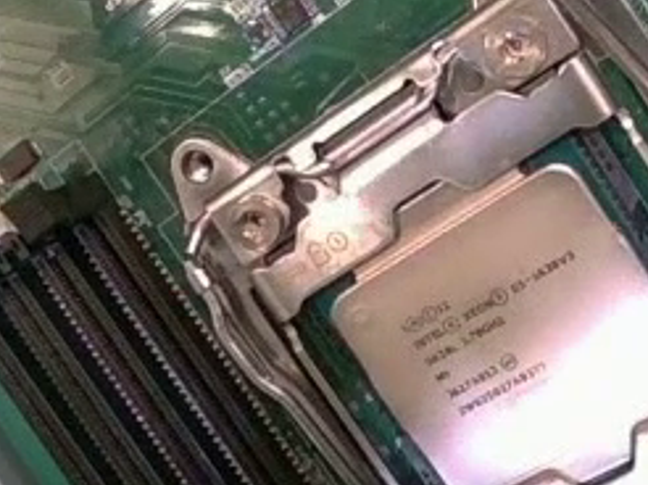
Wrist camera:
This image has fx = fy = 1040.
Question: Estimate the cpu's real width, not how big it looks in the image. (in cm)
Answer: approx. 4.3 centimetres

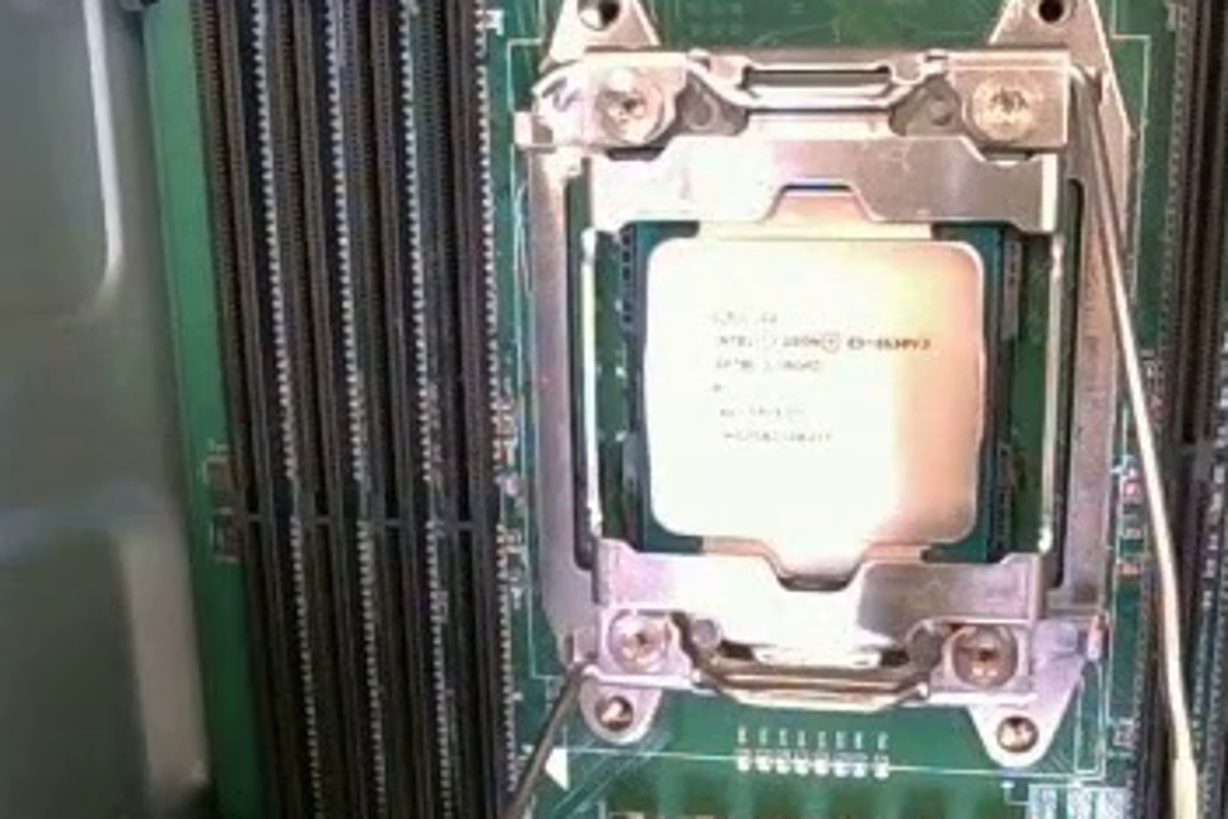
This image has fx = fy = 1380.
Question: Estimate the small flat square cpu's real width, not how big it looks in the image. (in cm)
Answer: approx. 4.3 centimetres

